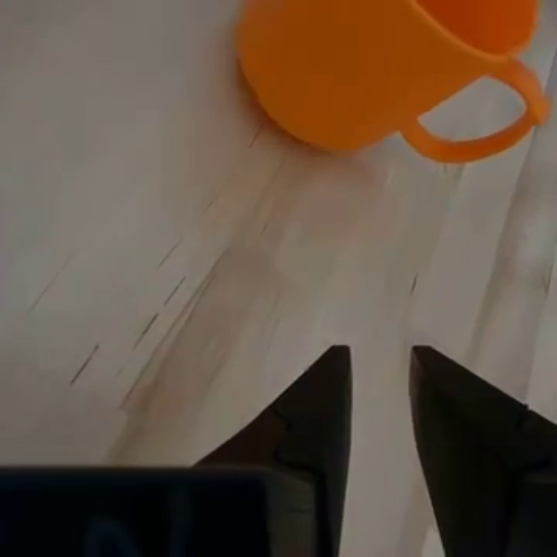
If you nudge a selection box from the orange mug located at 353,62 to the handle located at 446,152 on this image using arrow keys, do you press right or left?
right
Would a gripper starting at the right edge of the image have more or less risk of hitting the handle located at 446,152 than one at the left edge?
more
